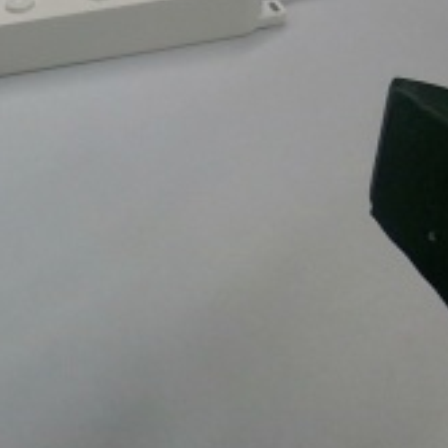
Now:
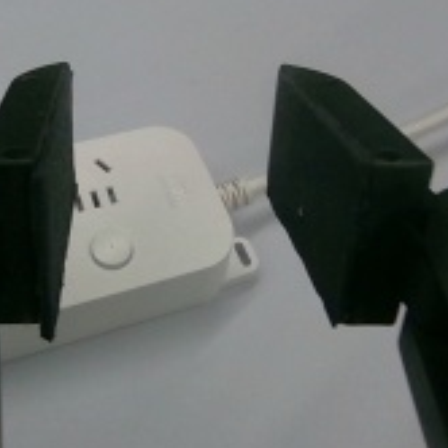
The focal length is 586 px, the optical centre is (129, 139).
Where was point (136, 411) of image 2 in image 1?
[193, 82]
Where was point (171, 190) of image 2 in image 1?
out of view
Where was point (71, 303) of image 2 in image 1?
[150, 1]
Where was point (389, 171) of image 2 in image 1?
on the gripper
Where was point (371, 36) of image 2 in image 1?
out of view
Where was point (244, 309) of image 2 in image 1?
[274, 39]
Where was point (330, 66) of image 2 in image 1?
out of view
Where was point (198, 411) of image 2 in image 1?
[237, 82]
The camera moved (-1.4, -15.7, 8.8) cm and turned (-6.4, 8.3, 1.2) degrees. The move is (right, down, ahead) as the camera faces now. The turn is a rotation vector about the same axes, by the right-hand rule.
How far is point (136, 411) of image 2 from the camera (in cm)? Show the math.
In image 1: (193, 82)
Lens distortion: small
With the camera's turn undone = (193, 82) rotated by (6.4, -8.3, -1.2) degrees = (106, 15)
Shift in y = 15 - 411 = -396 px
Pixels from centre = 15 - 139 = -124 px
Depth = (focal length × move down - pixels from centre × move ahead) / shift = (586 × (-15.7) - (-124) × 8.8) / (-396) = (-9200.2 - (-1091.2)) / (-396) = -8109 / (-396) = 20.5 cm
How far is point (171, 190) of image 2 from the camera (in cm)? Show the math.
In image 1: out of view, so can't triangulate
Depth by eye ≈ 22.5 cm
